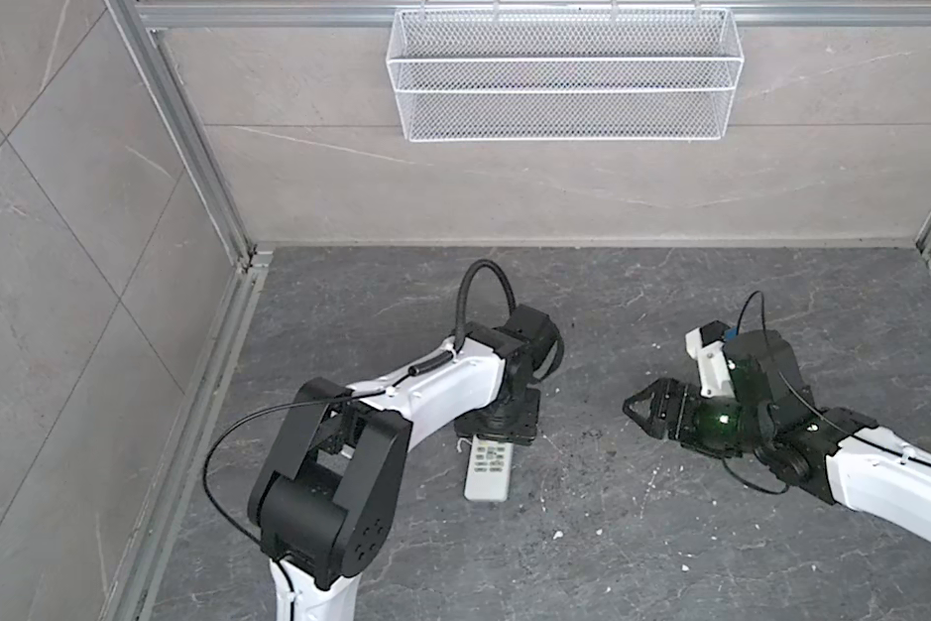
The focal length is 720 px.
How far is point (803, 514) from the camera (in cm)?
93.3
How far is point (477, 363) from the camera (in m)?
0.681
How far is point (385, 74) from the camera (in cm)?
87.0
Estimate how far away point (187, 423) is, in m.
1.071
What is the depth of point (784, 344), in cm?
68.8
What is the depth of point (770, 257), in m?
1.224
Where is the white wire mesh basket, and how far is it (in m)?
(461, 84), 0.896 m
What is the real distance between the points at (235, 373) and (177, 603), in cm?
33.6
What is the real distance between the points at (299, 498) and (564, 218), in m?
0.771
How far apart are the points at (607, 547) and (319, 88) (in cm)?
74.4
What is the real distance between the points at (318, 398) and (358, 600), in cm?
42.0
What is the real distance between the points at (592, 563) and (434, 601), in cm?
19.4
